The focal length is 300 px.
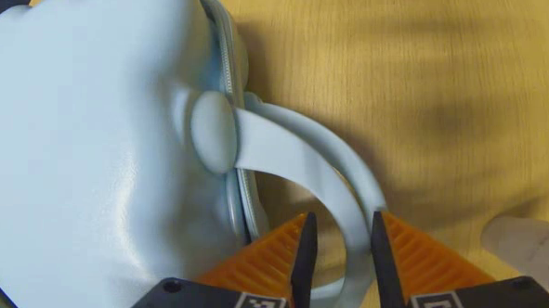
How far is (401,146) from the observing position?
0.191 m

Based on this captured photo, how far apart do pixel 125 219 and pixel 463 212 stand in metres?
0.208

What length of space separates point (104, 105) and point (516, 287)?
0.522ft

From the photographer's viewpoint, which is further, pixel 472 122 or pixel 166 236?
pixel 472 122

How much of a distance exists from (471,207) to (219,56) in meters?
0.203

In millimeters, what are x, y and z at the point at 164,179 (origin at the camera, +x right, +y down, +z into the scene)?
(-40, 12, 104)

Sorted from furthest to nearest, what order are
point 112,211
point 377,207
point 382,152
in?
point 382,152 → point 377,207 → point 112,211

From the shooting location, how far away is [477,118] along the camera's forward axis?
179 millimetres

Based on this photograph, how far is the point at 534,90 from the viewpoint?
16.7 centimetres

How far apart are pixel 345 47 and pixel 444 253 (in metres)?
0.170

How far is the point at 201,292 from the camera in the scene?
81 mm

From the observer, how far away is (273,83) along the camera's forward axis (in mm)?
207

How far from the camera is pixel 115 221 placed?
0.101m

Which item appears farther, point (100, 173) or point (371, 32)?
point (371, 32)

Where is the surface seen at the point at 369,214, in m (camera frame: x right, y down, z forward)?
(0.045, 0.036, 0.141)

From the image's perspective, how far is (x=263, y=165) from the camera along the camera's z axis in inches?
5.15

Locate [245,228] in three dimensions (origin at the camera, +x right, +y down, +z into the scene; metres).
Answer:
(-0.015, 0.040, 0.137)

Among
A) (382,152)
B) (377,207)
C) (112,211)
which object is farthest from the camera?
(382,152)

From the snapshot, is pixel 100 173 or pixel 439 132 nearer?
pixel 100 173

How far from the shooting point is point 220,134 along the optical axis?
0.120 m

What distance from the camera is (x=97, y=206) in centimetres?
10.2

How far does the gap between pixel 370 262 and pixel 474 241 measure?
114 mm
